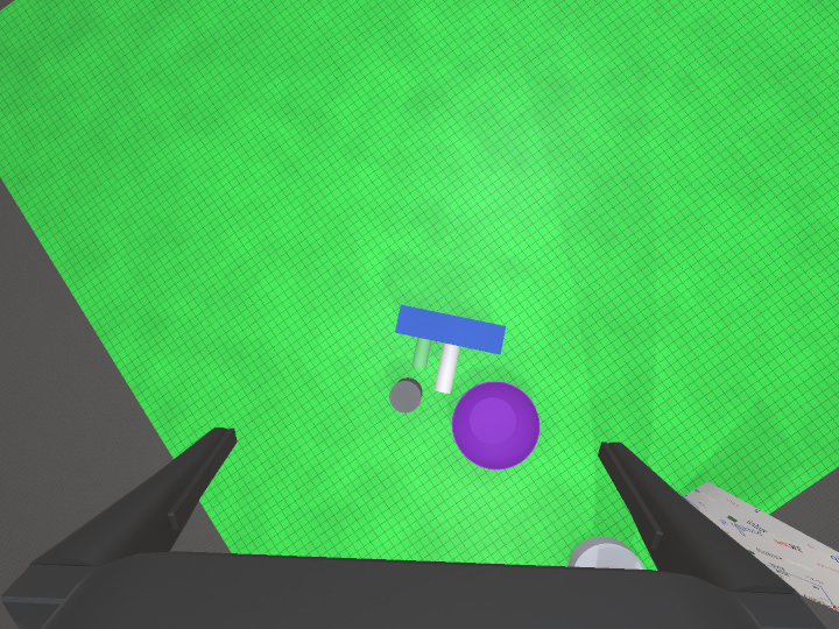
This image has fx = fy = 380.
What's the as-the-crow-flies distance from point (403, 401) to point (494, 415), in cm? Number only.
12.3
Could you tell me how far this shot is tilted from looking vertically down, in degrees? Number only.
5
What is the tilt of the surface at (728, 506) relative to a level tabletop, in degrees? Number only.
90
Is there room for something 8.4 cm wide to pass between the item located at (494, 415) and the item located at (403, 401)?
no
